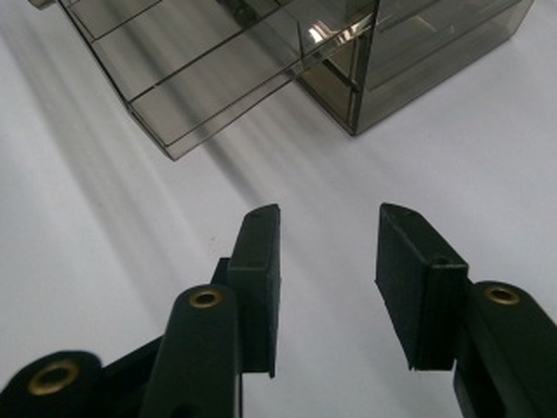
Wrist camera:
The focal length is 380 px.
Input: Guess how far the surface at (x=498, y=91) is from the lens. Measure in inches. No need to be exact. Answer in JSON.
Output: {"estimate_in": 9}
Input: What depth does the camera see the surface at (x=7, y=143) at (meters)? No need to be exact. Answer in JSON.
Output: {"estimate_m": 0.23}
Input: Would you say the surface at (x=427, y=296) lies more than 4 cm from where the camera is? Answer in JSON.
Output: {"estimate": true}
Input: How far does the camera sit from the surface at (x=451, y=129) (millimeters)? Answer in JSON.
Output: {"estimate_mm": 212}
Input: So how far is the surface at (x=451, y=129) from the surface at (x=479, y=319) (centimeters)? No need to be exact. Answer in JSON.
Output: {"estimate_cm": 18}
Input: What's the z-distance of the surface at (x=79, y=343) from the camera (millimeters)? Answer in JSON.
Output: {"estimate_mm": 177}
